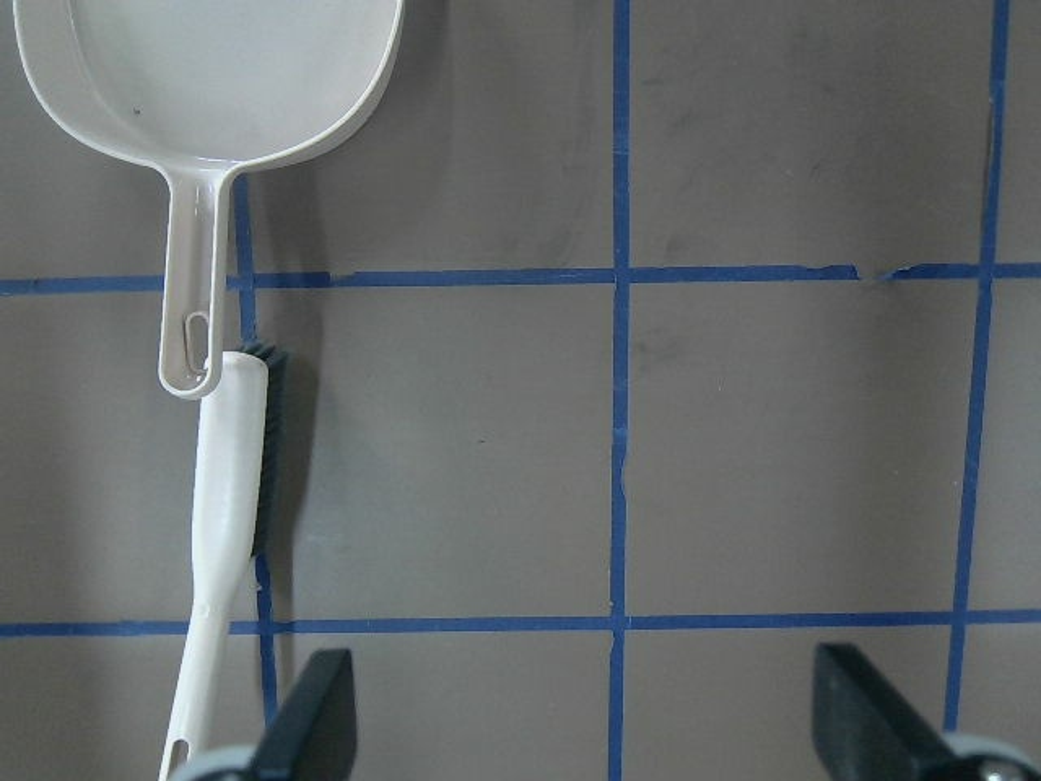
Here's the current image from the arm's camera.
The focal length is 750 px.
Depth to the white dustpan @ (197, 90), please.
18.5 inches from the camera.

